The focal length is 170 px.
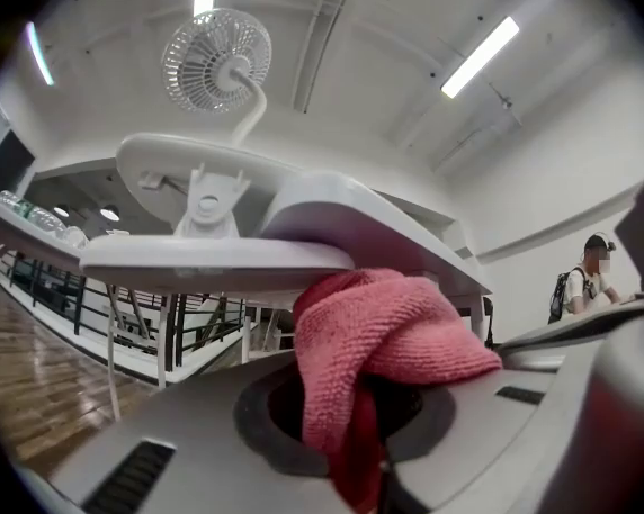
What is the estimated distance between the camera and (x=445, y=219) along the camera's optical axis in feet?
7.504

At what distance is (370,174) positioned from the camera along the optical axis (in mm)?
1952

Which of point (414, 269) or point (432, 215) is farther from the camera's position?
point (432, 215)

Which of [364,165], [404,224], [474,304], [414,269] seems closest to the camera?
[404,224]

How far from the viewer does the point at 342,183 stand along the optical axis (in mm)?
79

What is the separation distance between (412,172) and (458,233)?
1.205m

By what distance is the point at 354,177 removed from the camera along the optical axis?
6.093ft

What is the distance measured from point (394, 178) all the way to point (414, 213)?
0.594m

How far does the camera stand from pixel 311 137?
1892 millimetres

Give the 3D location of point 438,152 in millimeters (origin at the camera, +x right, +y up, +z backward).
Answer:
(1978, 1842, -2264)

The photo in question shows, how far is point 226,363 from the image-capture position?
63.88 inches

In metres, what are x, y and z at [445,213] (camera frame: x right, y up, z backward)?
(1.886, 0.691, -2.186)

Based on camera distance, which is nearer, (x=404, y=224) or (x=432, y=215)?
(x=404, y=224)

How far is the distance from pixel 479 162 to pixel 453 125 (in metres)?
0.732

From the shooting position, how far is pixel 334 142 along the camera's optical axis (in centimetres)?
197.2

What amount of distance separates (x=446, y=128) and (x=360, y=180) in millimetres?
1789

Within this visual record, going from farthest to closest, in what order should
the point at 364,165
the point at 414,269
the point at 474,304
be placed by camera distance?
1. the point at 364,165
2. the point at 474,304
3. the point at 414,269

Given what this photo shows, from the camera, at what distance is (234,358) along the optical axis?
6.153ft

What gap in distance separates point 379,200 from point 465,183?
3370 millimetres

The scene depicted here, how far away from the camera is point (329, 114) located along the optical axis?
6.808 feet

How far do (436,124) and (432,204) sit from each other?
4.170 feet

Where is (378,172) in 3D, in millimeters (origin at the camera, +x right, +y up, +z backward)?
(729, 1115, -2010)

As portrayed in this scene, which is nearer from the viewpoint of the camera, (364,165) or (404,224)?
(404,224)
